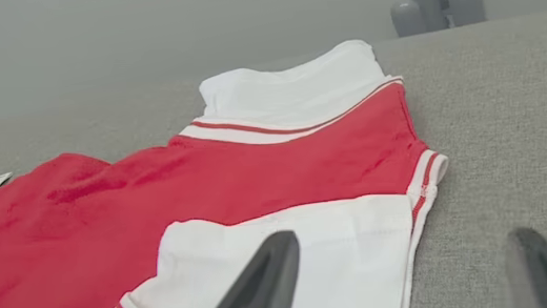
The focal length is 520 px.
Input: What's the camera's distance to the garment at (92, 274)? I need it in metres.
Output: About 0.305 m.
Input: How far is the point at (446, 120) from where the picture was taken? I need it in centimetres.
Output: About 27.0 cm.
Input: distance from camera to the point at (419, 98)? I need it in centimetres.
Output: About 29.6 cm.
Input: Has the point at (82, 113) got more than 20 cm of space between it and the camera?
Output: Yes.
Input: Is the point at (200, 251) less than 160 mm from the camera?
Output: No.
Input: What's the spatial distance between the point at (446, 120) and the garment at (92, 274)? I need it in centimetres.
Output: About 20.9 cm.
